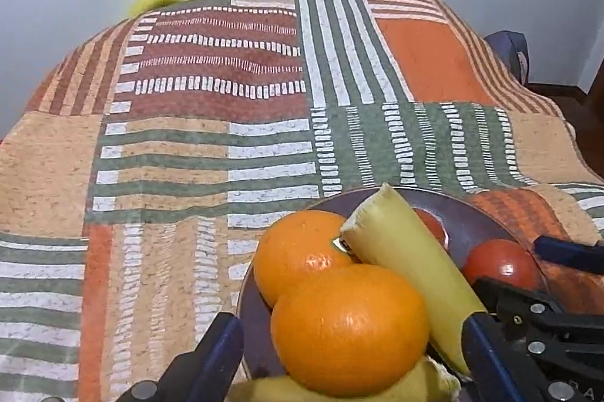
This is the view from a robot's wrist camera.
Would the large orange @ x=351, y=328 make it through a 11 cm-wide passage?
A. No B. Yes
B
